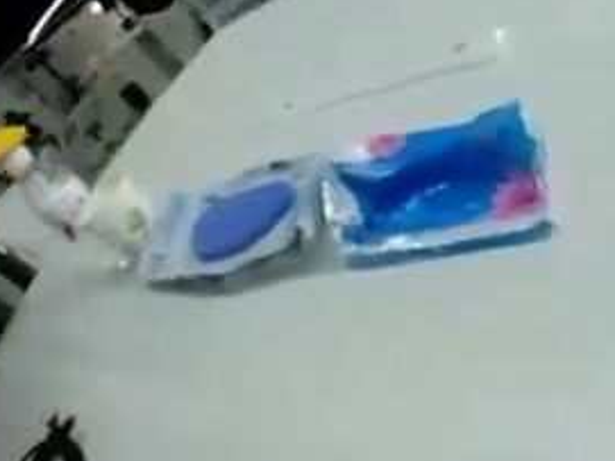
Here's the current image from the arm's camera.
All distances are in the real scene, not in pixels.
The segment joining the point at (x=439, y=430) and the point at (x=243, y=341) has a length of 153 mm.
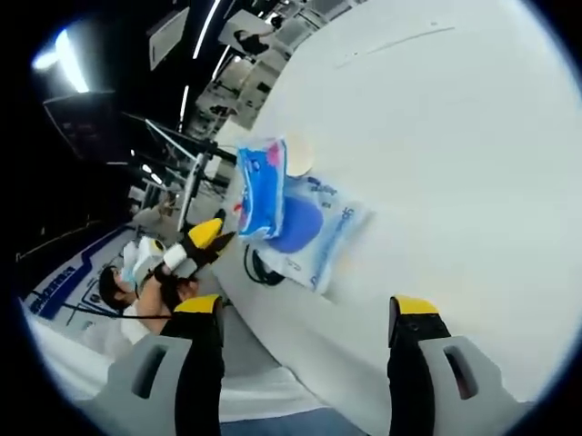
The segment joining the point at (x=336, y=65) and the point at (x=165, y=293) has a length of 556 mm.
